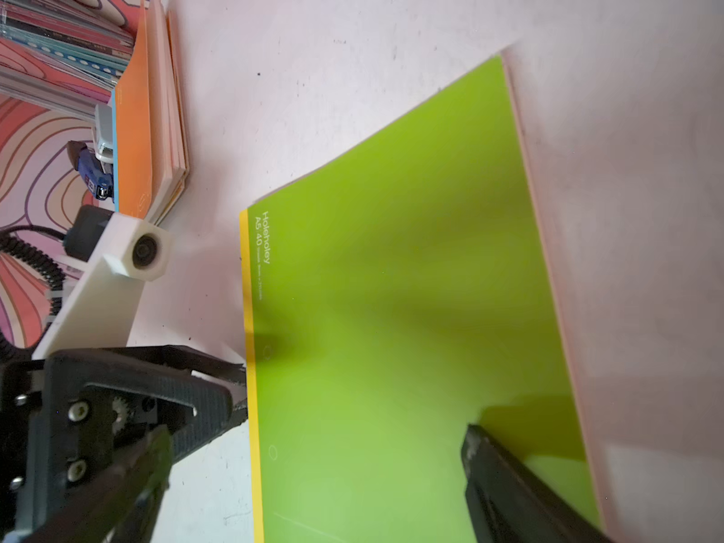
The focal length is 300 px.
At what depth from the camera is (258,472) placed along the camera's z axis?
0.567 feet

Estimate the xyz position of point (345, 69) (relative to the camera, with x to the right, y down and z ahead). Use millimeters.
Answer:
(-9, -91, 146)

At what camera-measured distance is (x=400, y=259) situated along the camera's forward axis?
124 millimetres

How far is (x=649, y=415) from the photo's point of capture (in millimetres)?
83

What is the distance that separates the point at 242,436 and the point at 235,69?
0.242m

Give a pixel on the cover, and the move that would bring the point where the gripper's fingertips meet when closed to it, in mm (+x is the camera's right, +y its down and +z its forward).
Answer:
(394, 329), offset (24, -29, 30)

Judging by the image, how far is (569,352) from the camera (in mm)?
92

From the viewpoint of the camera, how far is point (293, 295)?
161 millimetres

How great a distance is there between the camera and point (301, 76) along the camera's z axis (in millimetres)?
166

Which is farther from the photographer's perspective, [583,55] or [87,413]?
[87,413]

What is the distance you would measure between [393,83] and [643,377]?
0.121 meters

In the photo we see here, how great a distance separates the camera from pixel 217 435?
0.431 feet

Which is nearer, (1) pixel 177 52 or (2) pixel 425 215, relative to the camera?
(2) pixel 425 215

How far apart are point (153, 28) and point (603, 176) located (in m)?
0.403

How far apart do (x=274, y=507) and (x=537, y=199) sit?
185mm

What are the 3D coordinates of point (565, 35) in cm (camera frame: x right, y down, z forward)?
(5.7, -6.3, 9.5)

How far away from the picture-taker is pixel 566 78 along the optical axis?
95 millimetres
